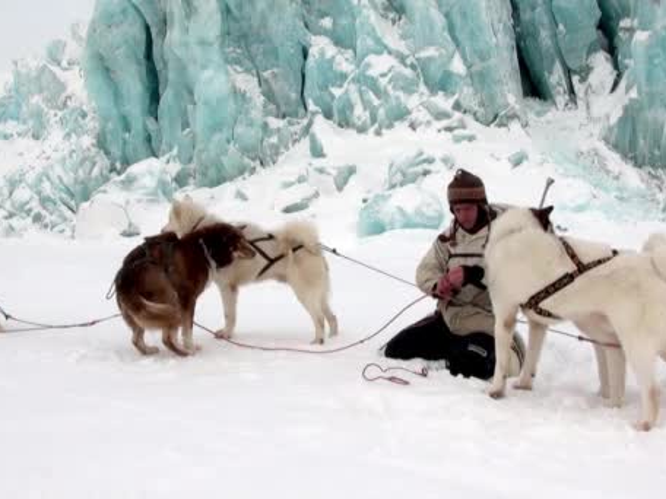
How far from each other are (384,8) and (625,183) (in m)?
10.2

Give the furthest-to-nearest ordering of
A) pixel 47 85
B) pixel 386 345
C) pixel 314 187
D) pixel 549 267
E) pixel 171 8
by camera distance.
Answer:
pixel 47 85, pixel 171 8, pixel 314 187, pixel 386 345, pixel 549 267

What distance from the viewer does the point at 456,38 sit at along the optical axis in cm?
2032

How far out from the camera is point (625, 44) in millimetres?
21566

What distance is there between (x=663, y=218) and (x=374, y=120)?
9.36 m

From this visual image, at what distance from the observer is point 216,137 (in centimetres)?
2184

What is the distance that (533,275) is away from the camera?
262 centimetres

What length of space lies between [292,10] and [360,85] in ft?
12.8

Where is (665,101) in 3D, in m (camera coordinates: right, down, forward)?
(11.87, -5.29, 20.69)

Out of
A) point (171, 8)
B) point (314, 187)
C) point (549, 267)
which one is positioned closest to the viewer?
point (549, 267)

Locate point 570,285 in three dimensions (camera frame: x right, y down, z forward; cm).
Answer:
(103, 15, 251)

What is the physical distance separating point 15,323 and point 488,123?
18.0 meters

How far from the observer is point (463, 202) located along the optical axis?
315cm

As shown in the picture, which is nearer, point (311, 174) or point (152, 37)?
point (311, 174)

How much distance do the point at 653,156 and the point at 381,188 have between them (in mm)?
11385

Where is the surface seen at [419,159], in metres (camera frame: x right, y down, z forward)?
(2.50, -2.58, 16.81)

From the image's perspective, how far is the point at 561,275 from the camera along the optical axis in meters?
2.54

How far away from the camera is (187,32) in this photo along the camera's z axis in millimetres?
21423

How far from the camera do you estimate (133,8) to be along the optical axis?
23524mm

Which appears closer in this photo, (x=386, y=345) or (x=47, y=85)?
(x=386, y=345)

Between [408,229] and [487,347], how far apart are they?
1018 centimetres

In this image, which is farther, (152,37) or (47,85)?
(47,85)

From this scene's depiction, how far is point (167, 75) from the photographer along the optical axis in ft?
78.2
